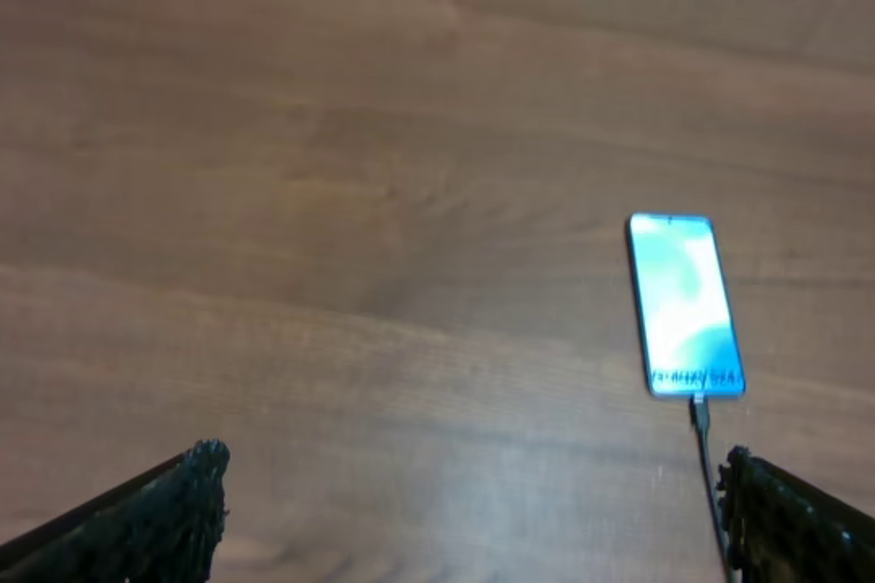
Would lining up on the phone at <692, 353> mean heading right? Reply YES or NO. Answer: YES
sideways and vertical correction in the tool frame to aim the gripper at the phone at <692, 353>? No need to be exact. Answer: right: 6 inches, down: 6 inches
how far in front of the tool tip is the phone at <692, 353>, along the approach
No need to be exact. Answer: 11 inches
